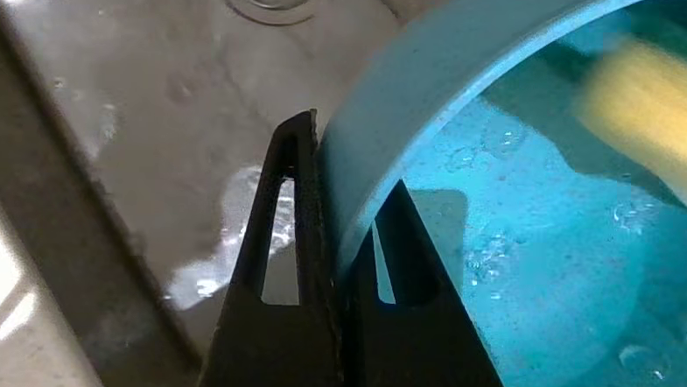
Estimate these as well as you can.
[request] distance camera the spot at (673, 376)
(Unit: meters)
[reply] 0.151 m
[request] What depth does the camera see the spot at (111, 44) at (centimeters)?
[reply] 42.6 cm
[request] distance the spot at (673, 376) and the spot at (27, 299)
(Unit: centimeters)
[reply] 22.0 cm
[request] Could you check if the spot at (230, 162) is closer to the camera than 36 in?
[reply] Yes
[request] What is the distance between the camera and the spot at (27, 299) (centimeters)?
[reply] 22.2 cm
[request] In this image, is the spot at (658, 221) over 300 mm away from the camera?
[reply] No
